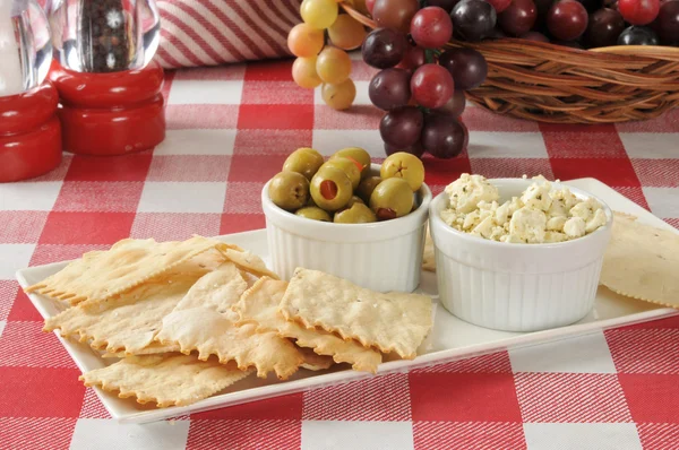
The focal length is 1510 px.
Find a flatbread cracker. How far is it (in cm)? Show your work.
Location: (118, 268)
Endpoints: (27, 291), (226, 245)
Size in pixels = sqrt((226 - 27)**2 + (291 - 245)**2) = 204 px
Physical size ~ 9.0 cm
Depth = focal length * physical size / size in pixels = 1510 * 9.0 / 204 = 66.6 cm
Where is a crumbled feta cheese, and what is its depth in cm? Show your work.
Location: (521, 211)
Endpoints: (443, 210), (607, 219)
Size in pixels = sqrt((607 - 443)**2 + (219 - 210)**2) = 164 px
Physical size ~ 7.0 cm
Depth = focal length * physical size / size in pixels = 1510 * 7.0 / 164 = 64.5 cm
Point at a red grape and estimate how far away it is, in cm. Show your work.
Location: (431, 86)
Endpoints: (422, 66), (440, 106)
Size in pixels = sqrt((440 - 422)**2 + (106 - 66)**2) = 44 px
Physical size ~ 2.4 cm
Depth = focal length * physical size / size in pixels = 1510 * 2.4 / 44 = 82.4 cm
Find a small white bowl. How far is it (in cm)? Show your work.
Location: (517, 271)
Endpoints: (436, 262), (596, 278)
Size in pixels = sqrt((596 - 436)**2 + (278 - 262)**2) = 161 px
Physical size ~ 6.9 cm
Depth = focal length * physical size / size in pixels = 1510 * 6.9 / 161 = 64.7 cm
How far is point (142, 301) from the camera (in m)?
0.65
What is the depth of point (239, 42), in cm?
102.4
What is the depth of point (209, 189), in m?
0.83
